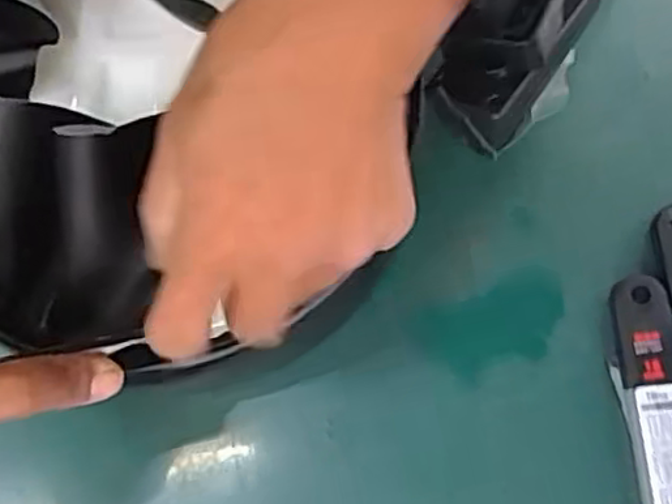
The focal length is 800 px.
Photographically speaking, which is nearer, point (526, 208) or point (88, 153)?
point (88, 153)

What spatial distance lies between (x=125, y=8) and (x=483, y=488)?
0.263 m

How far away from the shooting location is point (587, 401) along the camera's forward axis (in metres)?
0.350

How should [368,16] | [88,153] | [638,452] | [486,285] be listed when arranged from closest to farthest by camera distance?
[368,16] → [88,153] → [638,452] → [486,285]

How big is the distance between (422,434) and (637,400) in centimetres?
9.5

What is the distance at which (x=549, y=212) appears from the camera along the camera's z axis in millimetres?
372

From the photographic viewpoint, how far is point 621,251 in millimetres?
362

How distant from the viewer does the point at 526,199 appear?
375mm

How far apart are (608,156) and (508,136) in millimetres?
118

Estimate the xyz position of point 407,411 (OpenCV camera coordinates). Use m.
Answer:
(0.033, 0.071, 0.361)

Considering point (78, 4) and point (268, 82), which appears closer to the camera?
point (268, 82)

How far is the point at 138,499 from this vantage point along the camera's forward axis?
37.2 cm

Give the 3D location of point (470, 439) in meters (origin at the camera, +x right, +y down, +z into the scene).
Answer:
(0.059, 0.082, 0.353)

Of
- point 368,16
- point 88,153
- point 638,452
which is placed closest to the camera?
point 368,16

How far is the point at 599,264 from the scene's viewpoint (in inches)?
14.25

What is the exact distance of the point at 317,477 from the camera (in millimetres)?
363

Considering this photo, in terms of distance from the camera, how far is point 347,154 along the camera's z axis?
0.746 ft

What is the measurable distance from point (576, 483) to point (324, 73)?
0.220m

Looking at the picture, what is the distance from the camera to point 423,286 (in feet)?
1.225

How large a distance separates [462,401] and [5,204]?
206mm

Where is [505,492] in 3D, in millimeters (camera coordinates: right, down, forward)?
(73, 103, 344)

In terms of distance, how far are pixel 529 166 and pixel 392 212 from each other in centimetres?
15.7

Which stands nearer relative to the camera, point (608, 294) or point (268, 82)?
point (268, 82)
